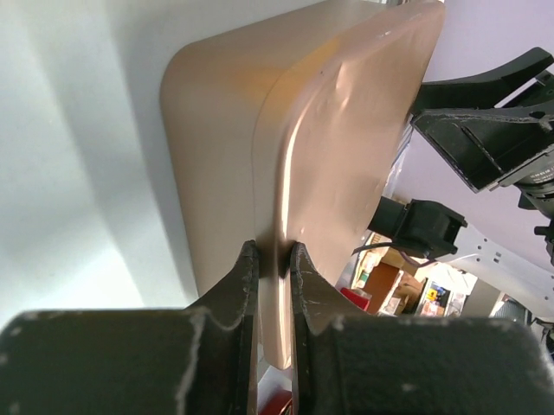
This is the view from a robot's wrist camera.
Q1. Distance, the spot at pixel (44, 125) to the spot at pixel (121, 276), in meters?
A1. 0.077 m

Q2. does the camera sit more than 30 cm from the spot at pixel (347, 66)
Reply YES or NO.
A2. NO

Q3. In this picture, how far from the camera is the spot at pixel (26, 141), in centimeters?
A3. 9.8 cm

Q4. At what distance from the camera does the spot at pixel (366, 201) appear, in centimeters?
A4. 26.7 cm

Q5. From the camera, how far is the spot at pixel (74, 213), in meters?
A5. 0.120 m

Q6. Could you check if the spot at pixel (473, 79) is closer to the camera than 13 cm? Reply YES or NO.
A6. NO

